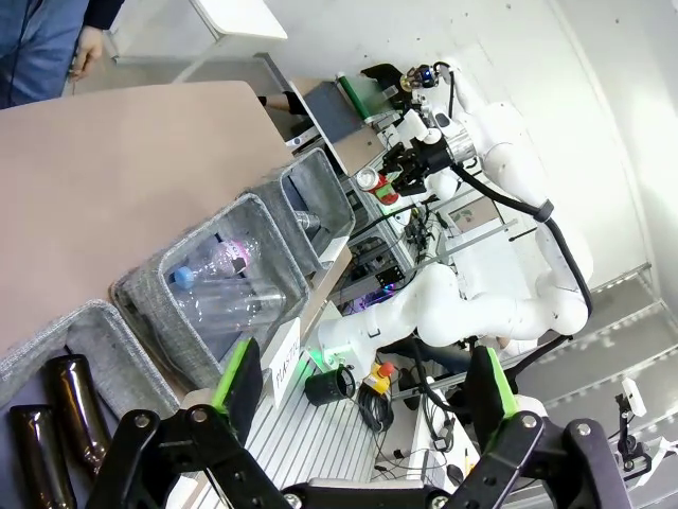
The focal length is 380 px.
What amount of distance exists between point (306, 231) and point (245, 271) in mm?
281

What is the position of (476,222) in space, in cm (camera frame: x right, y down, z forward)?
(97.2, -27.0, 260.1)

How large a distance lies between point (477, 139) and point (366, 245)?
1591mm

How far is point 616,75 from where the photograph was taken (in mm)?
2235

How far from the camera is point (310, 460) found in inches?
32.53

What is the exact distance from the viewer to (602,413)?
221.9 centimetres

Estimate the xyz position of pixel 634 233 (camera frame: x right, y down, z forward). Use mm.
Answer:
(2801, -251, 2887)

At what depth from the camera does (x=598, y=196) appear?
2890 mm

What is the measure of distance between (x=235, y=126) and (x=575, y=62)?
3040 mm

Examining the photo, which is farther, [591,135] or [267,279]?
[591,135]

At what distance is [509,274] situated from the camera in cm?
194.8

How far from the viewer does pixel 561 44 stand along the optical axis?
96.15 inches

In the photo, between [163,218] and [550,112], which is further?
[550,112]

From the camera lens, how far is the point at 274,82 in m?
3.31

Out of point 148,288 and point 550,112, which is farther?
point 550,112

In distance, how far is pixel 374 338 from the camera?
0.99 meters

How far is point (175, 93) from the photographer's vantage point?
0.71 metres

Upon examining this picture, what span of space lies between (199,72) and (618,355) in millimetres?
3881

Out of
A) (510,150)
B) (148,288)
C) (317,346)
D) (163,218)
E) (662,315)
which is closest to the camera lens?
(148,288)

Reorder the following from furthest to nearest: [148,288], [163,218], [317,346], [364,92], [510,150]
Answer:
[364,92], [317,346], [510,150], [163,218], [148,288]

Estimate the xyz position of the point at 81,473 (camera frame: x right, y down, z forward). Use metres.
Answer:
(-0.287, 0.237, 0.311)

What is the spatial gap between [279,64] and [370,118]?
1909 millimetres

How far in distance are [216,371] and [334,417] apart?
0.60 m
